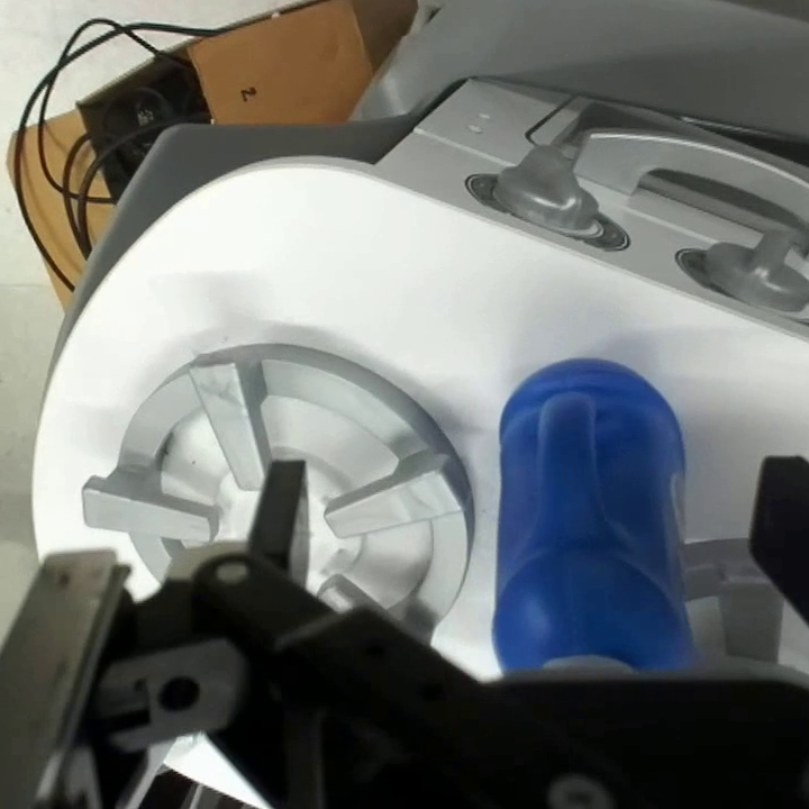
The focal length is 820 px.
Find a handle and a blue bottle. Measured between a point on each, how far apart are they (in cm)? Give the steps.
Handle: at (620, 153), depth ≈ 32.0 cm
Blue bottle: at (591, 439), depth ≈ 20.3 cm
Offset across the image ≈ 11.4 cm
Depth offset = 32.0 - 20.3 = 11.7 cm
Total distance = sqrt(offset across the image^2 + depth offset^2) = sqrt(11.4^2 + 11.7^2) = 16.3 cm
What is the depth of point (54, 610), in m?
0.104
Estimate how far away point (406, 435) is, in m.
0.253
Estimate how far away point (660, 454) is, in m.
0.212
